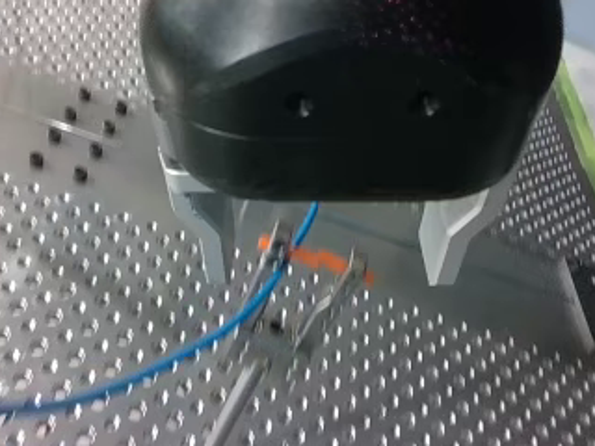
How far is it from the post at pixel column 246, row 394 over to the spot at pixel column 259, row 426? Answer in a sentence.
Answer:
I'd say 89 mm.
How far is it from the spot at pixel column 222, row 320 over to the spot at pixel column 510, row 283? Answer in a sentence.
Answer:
I'd say 262 mm.
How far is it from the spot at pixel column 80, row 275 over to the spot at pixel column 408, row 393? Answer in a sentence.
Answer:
I'd say 219 mm.
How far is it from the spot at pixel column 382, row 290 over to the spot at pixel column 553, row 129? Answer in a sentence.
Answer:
I'd say 450 mm.
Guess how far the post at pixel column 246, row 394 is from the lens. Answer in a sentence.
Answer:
The post at pixel column 246, row 394 sits about 234 mm away.
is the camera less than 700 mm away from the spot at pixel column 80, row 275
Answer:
yes
